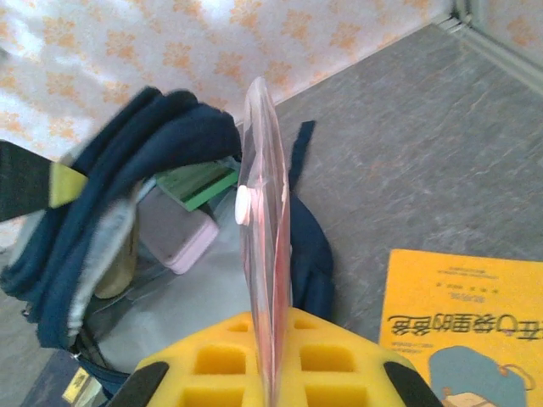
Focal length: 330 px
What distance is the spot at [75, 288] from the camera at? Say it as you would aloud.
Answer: twenty-six centimetres
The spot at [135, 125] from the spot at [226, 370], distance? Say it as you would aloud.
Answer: twenty-five centimetres
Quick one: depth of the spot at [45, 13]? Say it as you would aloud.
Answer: fifty-two centimetres
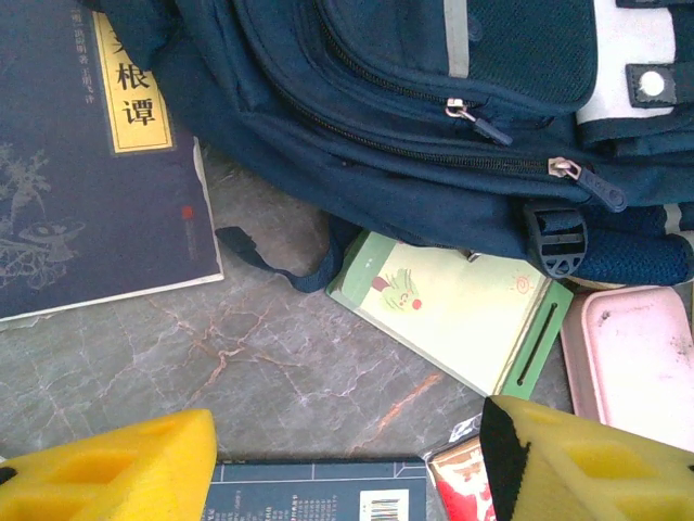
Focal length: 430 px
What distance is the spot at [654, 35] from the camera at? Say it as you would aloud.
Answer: twenty-four centimetres
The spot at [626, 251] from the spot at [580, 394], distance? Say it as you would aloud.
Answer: eleven centimetres
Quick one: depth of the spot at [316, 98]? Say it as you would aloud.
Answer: nineteen centimetres
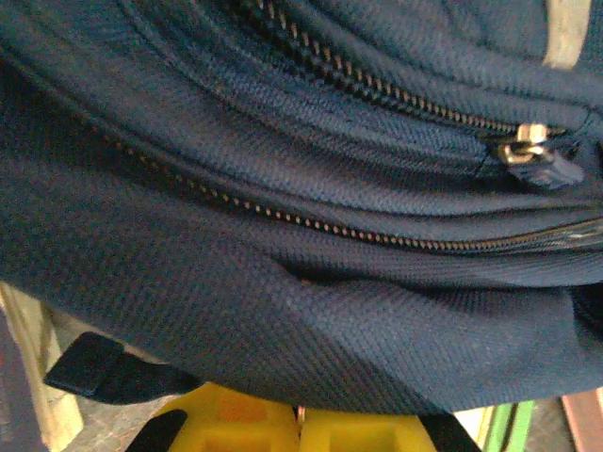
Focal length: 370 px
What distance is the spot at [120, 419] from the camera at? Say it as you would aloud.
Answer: fifteen centimetres
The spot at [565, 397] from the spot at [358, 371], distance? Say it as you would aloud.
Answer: twenty centimetres
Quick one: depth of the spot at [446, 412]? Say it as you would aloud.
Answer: six centimetres
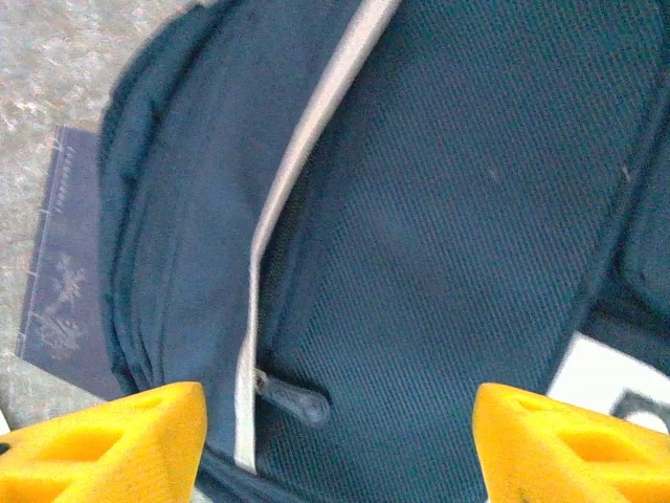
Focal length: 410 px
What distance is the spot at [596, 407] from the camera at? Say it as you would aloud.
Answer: fifteen centimetres
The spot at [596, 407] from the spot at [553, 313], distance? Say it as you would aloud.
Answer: four centimetres
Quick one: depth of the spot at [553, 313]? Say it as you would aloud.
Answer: fifteen centimetres
